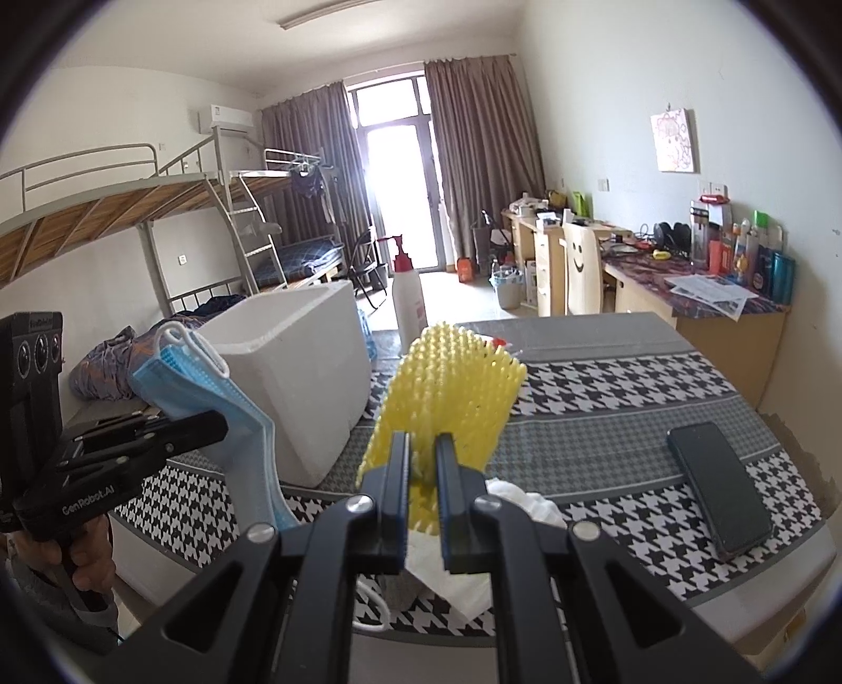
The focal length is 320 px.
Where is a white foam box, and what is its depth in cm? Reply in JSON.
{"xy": [293, 348], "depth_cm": 26.3}
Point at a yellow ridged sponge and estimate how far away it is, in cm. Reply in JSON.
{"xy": [457, 385], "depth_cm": 13.7}
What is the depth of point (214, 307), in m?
1.76
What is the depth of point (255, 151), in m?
3.11
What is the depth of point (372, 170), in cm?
344.1
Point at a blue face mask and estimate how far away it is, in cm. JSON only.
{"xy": [185, 378], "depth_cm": 13.0}
